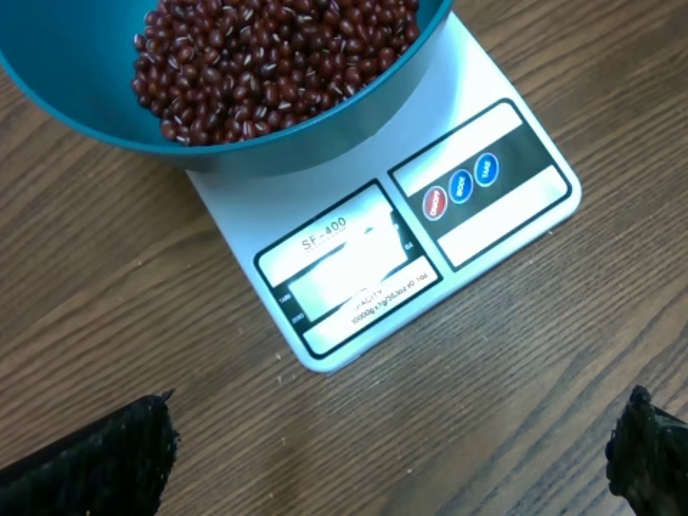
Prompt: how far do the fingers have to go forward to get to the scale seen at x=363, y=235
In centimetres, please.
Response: 12.4 cm

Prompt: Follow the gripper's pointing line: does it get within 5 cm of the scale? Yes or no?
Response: Yes

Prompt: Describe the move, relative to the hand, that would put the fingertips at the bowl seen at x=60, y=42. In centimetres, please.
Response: 12.8 cm to the left, 6.9 cm up and 12.1 cm forward

